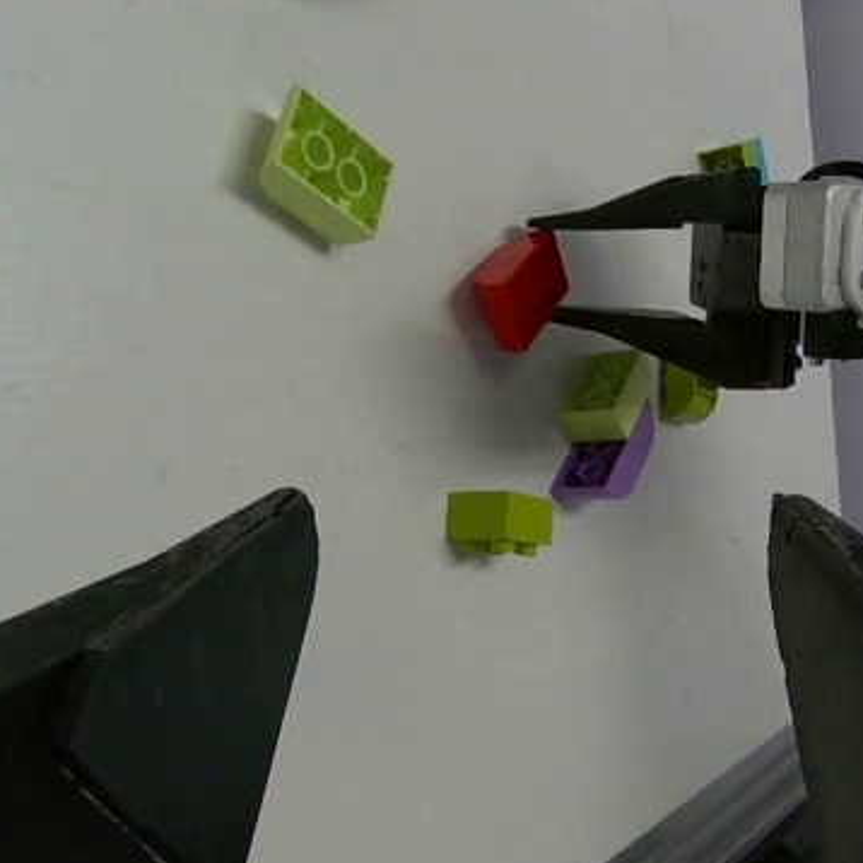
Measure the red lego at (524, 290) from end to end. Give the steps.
True span ≈ 4.1 cm
Edges: (509, 244), (539, 333)
Span in pixels = √((539 - 509)² + (333 - 244)²) = 94 px
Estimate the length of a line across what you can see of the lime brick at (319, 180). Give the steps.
True span ≈ 3.7 cm
Edges: (293, 216), (354, 133)
Span in pixels = √((354 - 293)² + (216 - 133)²) = 103 px
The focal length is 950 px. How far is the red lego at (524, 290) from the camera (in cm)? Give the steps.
Distance from the camera = focal length × true span / span in pixels = 950 × 4.1 / 94 = 41.4 cm
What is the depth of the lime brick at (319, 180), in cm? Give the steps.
Distance from the camera = focal length × true span / span in pixels = 950 × 3.7 / 103 = 34.1 cm
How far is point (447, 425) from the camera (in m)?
0.392
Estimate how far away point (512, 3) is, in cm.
45.3
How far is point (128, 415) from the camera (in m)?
0.273
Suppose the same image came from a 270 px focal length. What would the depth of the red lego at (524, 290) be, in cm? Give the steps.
Distance from the camera = focal length × true span / span in pixels = 270 × 4.1 / 94 = 11.8 cm
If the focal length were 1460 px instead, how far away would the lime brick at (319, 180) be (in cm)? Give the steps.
Distance from the camera = focal length × true span / span in pixels = 1460 × 3.7 / 103 = 52.4 cm
